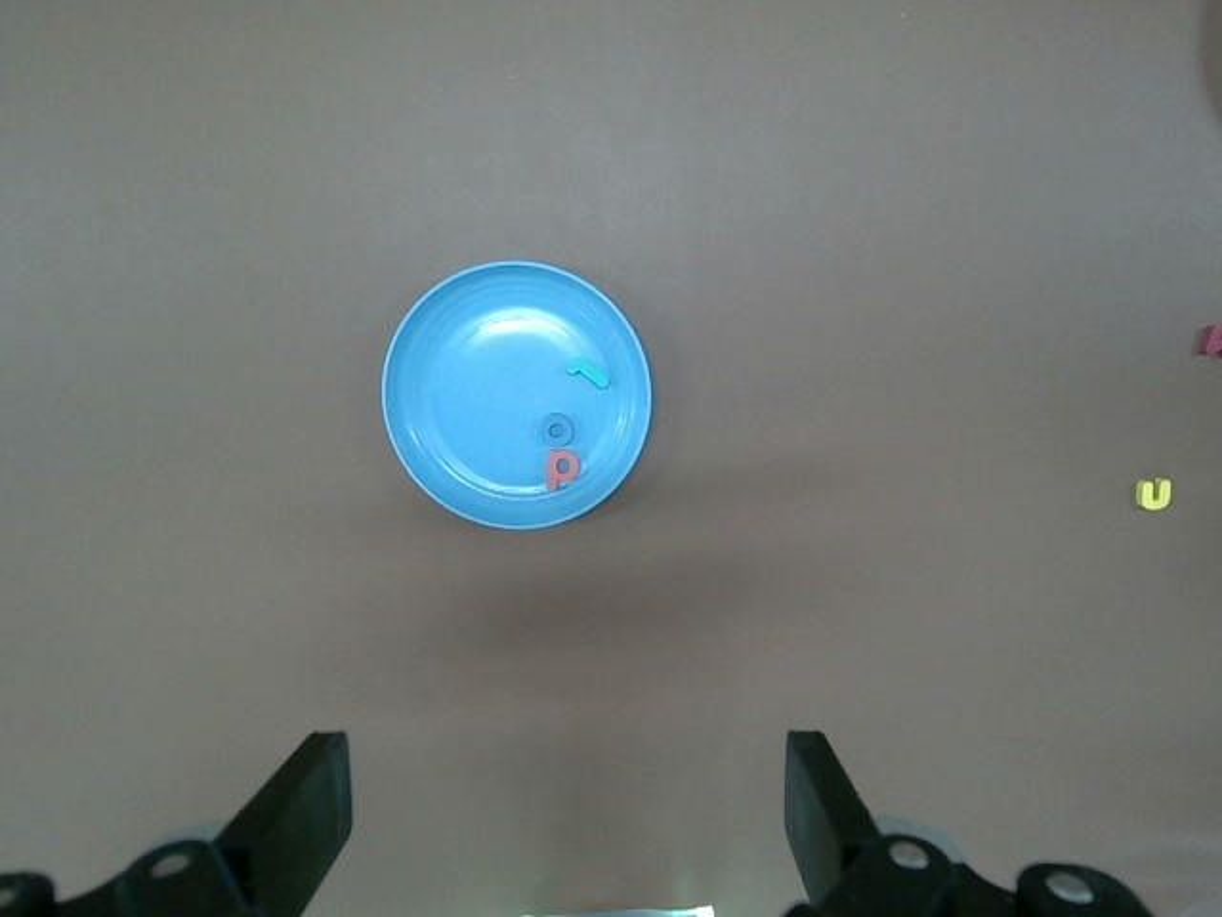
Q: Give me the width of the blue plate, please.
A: roughly 0.198 meters
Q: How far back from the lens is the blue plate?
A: roughly 0.562 meters
